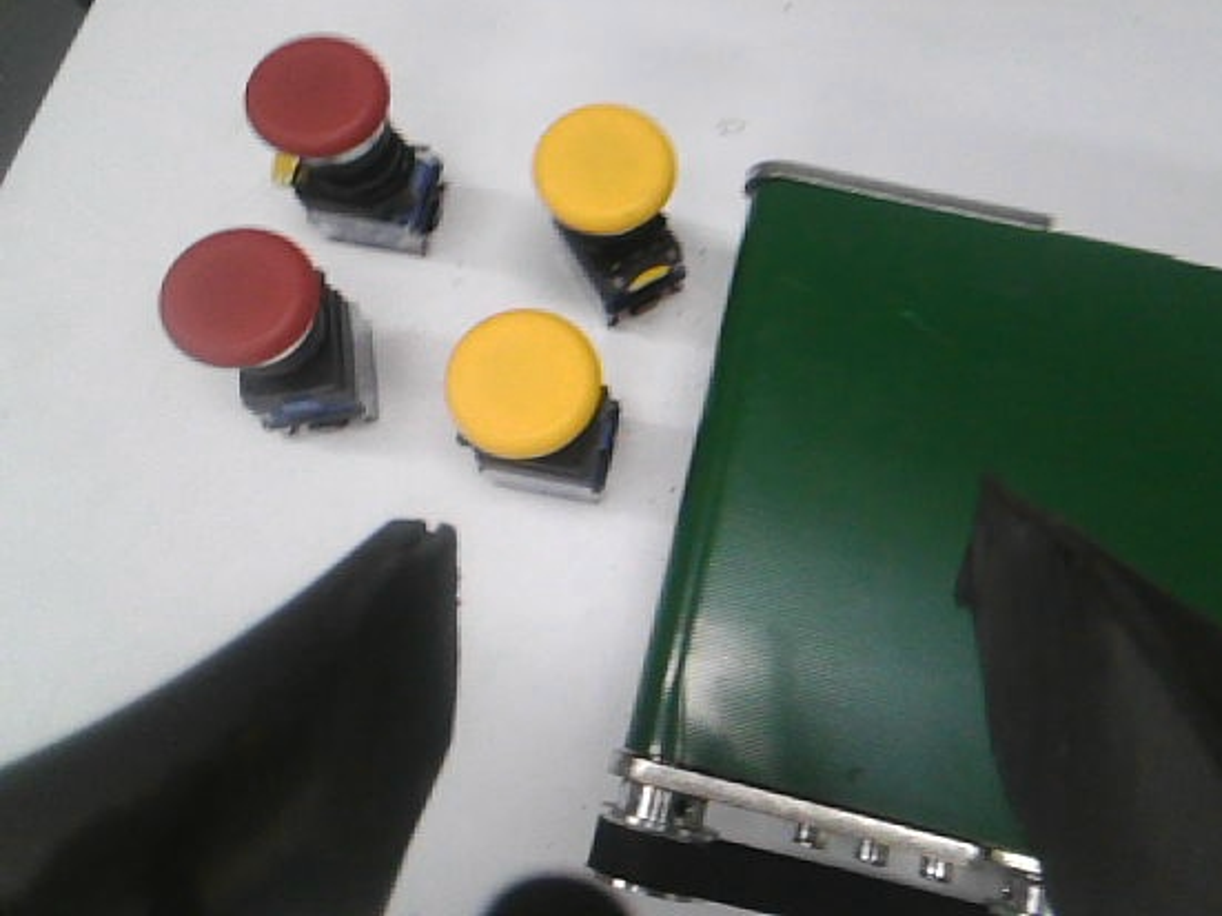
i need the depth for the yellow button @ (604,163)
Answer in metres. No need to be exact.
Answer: About 0.29 metres.
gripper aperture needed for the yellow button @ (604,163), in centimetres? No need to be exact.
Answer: About 4 centimetres.
